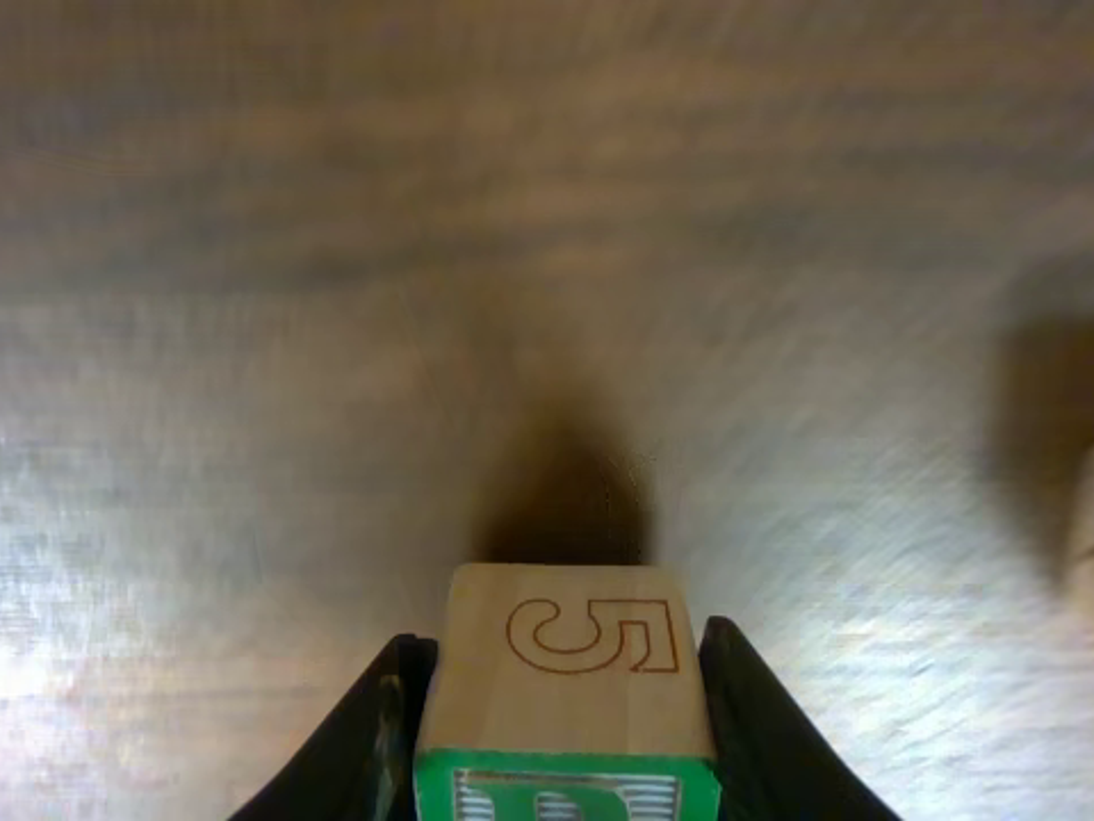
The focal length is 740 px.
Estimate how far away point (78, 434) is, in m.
0.096
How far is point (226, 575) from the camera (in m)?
0.104
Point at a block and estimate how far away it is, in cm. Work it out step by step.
Position in the image: (568, 730)
Edges: (429, 692), (703, 692)
Size in the image = 703 - 429 = 274 px
Actual size ≈ 2.9 cm
Distance from the camera = focal length * actual size / size in the image = 740 * 2.9 / 274 = 7.8 cm
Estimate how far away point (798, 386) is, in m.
0.097
